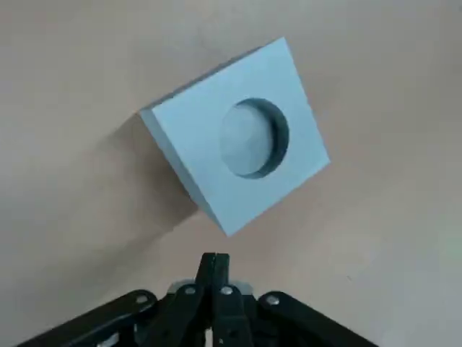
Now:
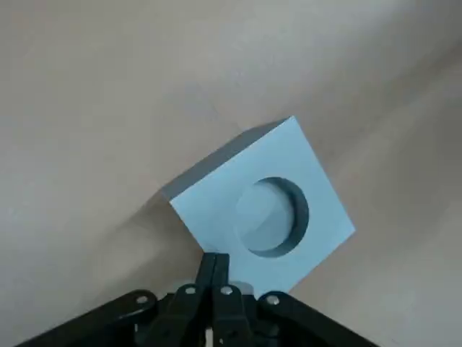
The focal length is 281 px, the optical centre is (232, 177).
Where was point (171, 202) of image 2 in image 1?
[152, 111]
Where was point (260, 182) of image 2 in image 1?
[242, 104]
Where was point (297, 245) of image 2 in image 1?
[275, 168]
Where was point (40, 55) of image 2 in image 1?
out of view
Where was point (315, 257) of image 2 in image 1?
[291, 182]
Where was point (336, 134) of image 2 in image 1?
[318, 72]
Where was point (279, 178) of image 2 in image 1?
[262, 100]
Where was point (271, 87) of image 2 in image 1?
[257, 13]
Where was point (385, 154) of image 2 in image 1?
[362, 99]
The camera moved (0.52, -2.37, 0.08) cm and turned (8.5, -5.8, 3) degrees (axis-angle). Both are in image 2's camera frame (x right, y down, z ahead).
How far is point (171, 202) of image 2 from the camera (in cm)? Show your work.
Same point in image 1: (152, 111)
Lens distortion: small
Without the rotation = (152, 111) rotated by (-8.5, 5.8, -3) degrees = (181, 158)
Disparity in y = 158 - 202 = -44 px
Pixels from centre = 158 - 177 = -19 px
Depth = (focal length * move down - pixels from centre * move ahead) / disparity = (281 * (-2.37) - (-19) * 0.08) / (-44) = (-665.97 - (-1.52)) / (-44) = -664.45 / (-44) = 15.1 cm
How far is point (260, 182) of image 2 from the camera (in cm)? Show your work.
Same point in image 1: (242, 104)
Lens distortion: small
Without the rotation = (242, 104) rotated by (-8.5, 5.8, -3) degrees = (267, 146)
Disparity in y = 146 - 182 = -36 px
Pixels from centre = 146 - 177 = -31 px
Depth = (focal length * move down - pixels from centre * move ahead) / disparity = (281 * (-2.37) - (-31) * 0.08) / (-36) = (-665.97 - (-2.48)) / (-36) = -663.49 / (-36) = 18.4 cm
